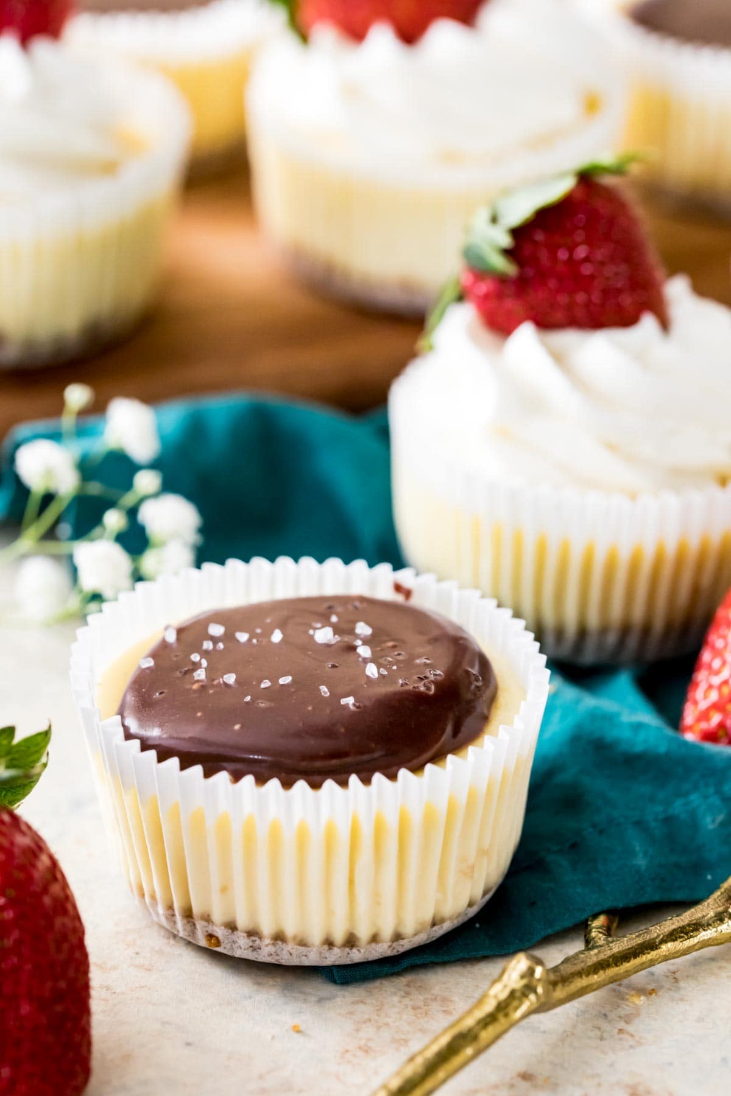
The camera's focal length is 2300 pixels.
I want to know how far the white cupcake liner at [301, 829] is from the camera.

12.8 inches

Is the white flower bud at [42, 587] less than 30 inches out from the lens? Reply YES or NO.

YES

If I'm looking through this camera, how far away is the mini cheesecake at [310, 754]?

12.7 inches

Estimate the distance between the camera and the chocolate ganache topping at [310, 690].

13.0 inches

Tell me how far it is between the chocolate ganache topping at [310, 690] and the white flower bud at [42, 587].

3.9 inches

